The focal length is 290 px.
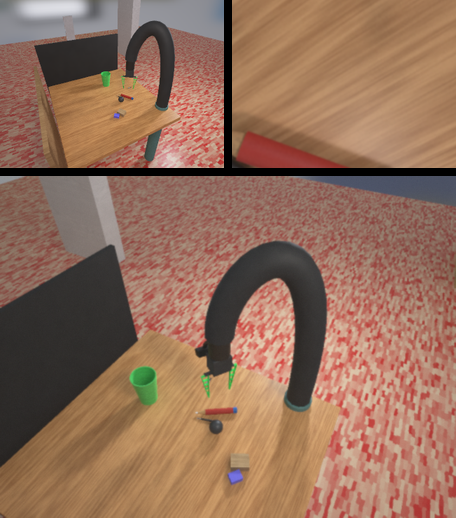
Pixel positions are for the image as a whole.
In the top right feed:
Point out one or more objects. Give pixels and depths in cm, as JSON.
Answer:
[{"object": "marker", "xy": [304, 167], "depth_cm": 16.5}]

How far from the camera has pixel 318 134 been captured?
0.18 metres

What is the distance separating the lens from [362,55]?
0.16 meters

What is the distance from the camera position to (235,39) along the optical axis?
15.2 cm

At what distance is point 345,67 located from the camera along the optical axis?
0.16m

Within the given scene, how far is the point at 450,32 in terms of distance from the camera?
15.5 centimetres

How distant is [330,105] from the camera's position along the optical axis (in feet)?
0.55

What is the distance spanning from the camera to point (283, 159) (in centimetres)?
16.3

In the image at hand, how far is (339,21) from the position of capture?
0.495 feet
